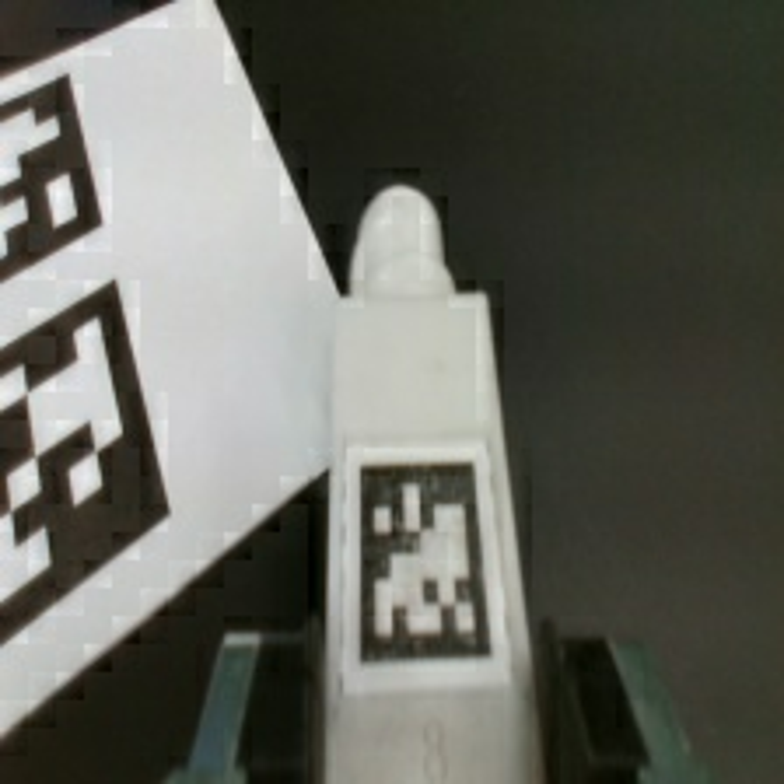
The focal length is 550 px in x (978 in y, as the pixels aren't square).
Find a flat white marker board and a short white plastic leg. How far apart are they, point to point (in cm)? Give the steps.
Flat white marker board: pixel (218, 218), depth ≈ 15.8 cm
Short white plastic leg: pixel (414, 351), depth ≈ 8.9 cm
Offset in the image plane ≈ 5.9 cm
Depth offset = 15.8 - 8.9 = 6.9 cm
Distance = sqrt(offset in the image plane^2 + depth offset^2) = sqrt(5.9^2 + 6.9^2) = 9.1 cm
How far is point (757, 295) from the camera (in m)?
0.153
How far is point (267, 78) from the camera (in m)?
0.184
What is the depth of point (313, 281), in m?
0.151
